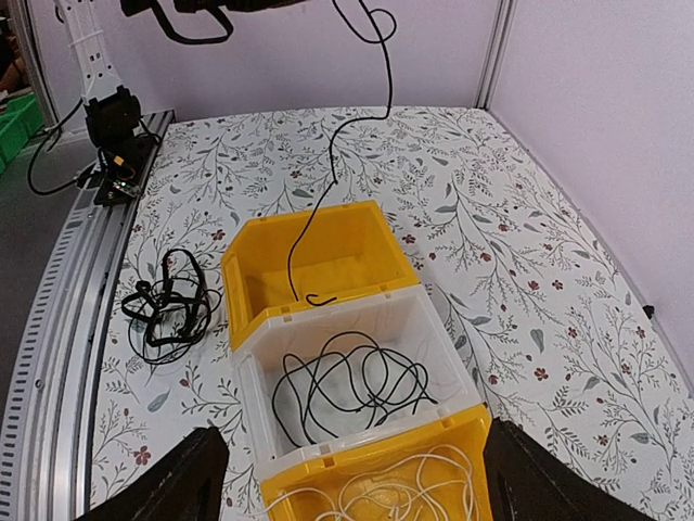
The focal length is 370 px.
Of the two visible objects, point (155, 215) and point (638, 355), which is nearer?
point (638, 355)

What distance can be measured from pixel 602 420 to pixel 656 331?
7.57 inches

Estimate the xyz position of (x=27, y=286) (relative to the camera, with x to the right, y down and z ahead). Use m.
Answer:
(-0.448, 0.039, 0.380)

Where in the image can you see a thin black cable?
[320,200]

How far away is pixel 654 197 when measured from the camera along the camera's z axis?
40.9cm

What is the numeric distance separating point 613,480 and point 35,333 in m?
0.679

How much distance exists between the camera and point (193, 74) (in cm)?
66.2

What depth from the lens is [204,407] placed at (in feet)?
1.029

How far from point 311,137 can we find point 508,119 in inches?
17.87

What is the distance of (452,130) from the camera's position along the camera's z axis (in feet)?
2.271

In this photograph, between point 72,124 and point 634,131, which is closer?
point 634,131

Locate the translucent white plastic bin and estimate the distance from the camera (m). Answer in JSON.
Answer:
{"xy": [252, 408], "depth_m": 0.282}

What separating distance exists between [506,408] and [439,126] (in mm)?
560

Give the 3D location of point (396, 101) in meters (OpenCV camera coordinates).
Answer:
(0.112, -0.365, 0.806)

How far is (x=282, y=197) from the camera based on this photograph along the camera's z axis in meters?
0.521

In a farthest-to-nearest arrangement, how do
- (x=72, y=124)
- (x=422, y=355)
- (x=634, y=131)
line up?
1. (x=72, y=124)
2. (x=634, y=131)
3. (x=422, y=355)

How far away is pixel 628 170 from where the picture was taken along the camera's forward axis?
45.2cm

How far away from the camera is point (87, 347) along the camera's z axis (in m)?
0.338

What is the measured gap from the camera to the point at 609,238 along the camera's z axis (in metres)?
0.510
